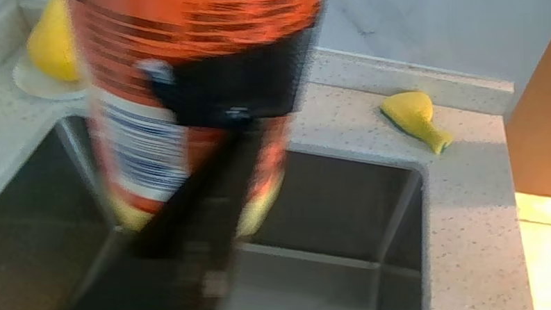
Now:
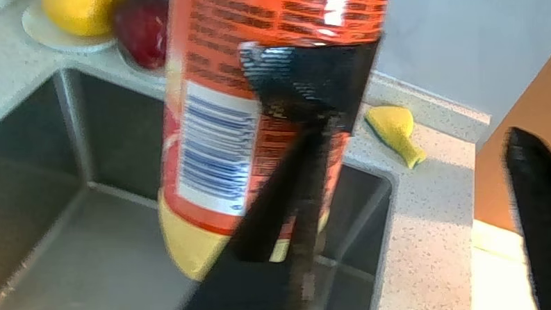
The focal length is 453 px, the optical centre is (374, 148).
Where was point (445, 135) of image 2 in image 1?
[469, 112]
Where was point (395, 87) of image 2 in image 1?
[406, 72]
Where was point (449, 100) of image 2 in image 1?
[466, 74]
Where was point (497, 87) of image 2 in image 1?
[515, 51]
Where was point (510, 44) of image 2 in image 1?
[522, 2]
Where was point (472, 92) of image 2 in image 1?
[489, 61]
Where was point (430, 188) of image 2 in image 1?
[463, 171]
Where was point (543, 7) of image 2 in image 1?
out of view
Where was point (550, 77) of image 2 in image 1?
out of view
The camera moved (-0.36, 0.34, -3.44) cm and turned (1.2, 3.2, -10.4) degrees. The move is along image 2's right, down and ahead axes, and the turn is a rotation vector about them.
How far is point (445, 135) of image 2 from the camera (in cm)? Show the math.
In image 1: (469, 112)
Lens distortion: small
With the camera's turn undone = (469, 112) rotated by (-1.2, -3.2, 10.4) degrees = (447, 137)
Disparity in x = 447 - 445 = 2 px, too small to triangulate
Depth by eye ≈ 61.3 cm
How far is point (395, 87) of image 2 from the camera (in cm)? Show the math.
In image 1: (406, 72)
Lens distortion: small
With the camera's turn undone = (406, 72) rotated by (-1.2, -3.2, 10.4) degrees = (393, 87)
Disparity in x = 393 - 395 = -2 px, too small to triangulate
Depth by eye ≈ 56.4 cm
